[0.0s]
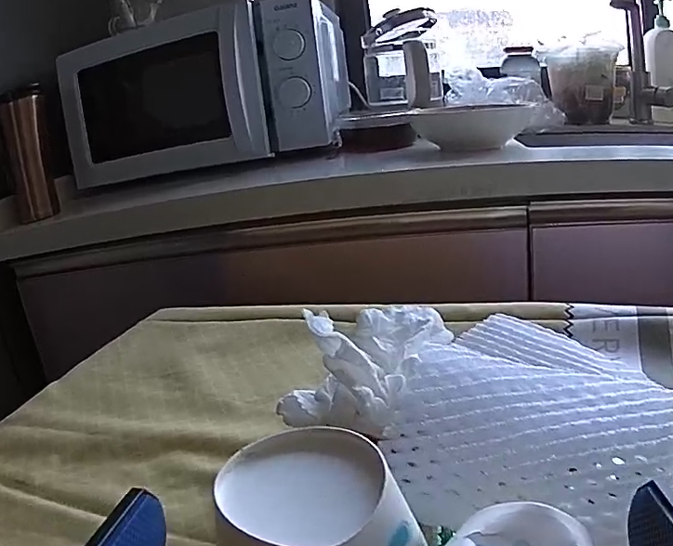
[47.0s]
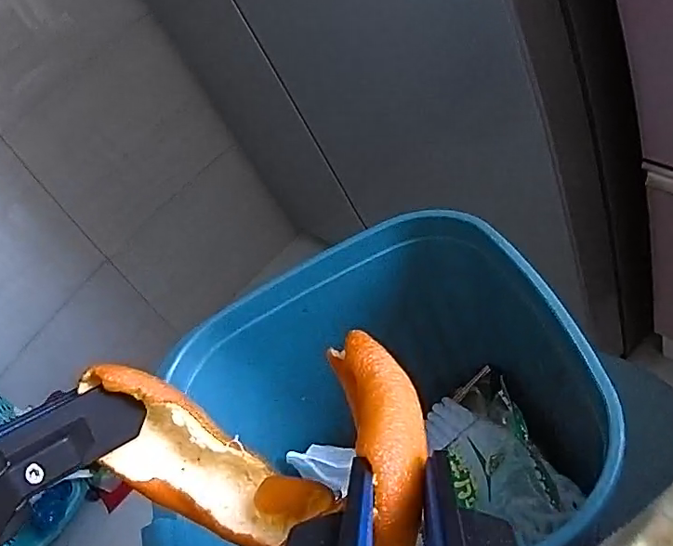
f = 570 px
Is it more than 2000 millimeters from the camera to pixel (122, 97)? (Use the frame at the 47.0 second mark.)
Nope
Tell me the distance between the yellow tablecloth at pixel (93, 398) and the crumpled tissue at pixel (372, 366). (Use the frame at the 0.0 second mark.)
Approximately 244 millimeters
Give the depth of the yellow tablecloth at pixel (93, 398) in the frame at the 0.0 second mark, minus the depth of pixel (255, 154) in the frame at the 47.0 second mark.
-952 millimeters
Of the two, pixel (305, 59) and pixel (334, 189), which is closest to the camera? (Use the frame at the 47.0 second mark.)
Pixel (305, 59)
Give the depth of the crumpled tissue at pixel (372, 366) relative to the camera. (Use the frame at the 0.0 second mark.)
Approximately 254 millimeters
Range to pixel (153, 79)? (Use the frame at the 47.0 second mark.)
Approximately 1208 millimeters
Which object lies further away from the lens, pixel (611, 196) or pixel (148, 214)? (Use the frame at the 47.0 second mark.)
Pixel (148, 214)
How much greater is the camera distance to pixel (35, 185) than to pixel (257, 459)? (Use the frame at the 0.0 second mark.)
Approximately 601 millimeters
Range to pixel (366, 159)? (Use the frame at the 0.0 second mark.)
Approximately 791 millimeters
